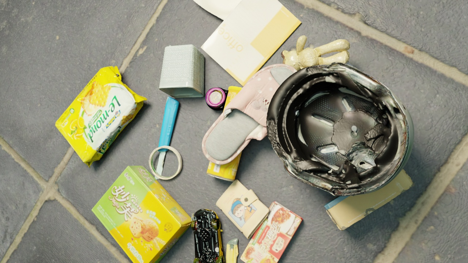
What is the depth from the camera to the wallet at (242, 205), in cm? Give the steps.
Opposite edges: (226, 189), (259, 225)
True size parallel to the image plane ≈ 11.3 cm
Size in the image = sqrt((259 - 226)^2 + (225 - 189)^2) = 49 px
Focal length ≈ 340 px
Distance = focal length * true size / size in the image = 340 * 11.3 / 49 = 78.4 cm
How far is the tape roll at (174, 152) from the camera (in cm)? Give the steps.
Opposite edges: (165, 145), (165, 180)
True size parallel to the image plane ≈ 8.8 cm
Size in the image = 180 - 145 = 35 px
Distance = focal length * true size / size in the image = 340 * 8.8 / 35 = 85.5 cm
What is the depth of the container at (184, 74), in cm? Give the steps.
Opposite edges: (181, 45), (181, 97)
True size parallel to the image plane ≈ 13.1 cm
Size in the image = 97 - 45 = 52 px
Distance = focal length * true size / size in the image = 340 * 13.1 / 52 = 85.7 cm
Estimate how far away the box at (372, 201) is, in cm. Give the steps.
Opposite edges: (331, 219), (406, 173)
True size parallel to the image plane ≈ 17.8 cm
Size in the image = sqrt((406 - 331)^2 + (219 - 173)^2) = 88 px
Distance = focal length * true size / size in the image = 340 * 17.8 / 88 = 68.8 cm
